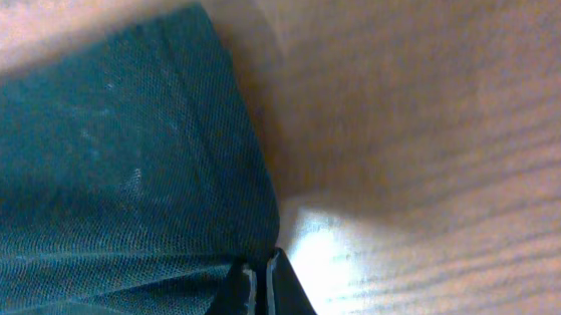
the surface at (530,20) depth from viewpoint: 9.9 cm
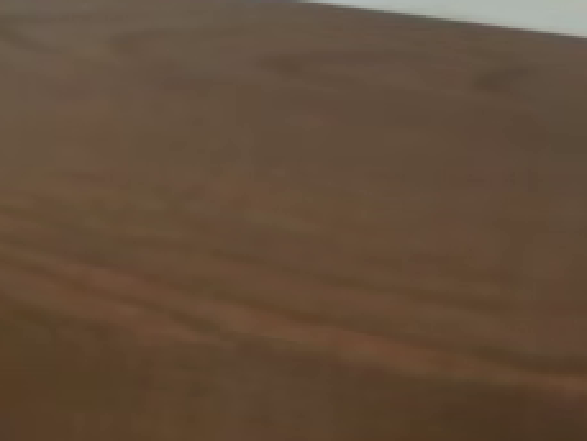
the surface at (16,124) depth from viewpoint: 47.2 cm
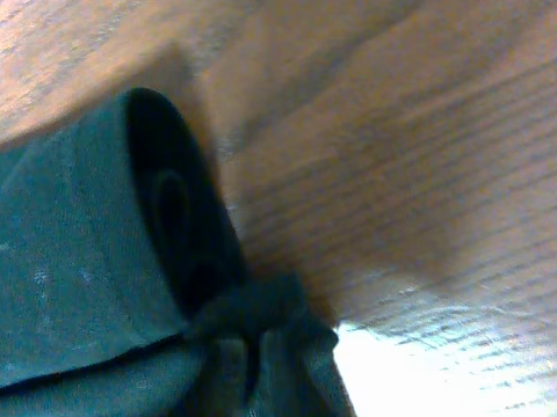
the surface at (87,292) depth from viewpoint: 8.5 cm
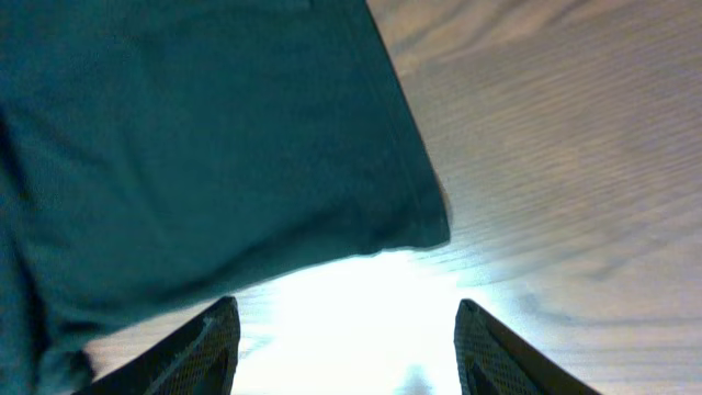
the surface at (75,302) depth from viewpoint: 34.4 cm
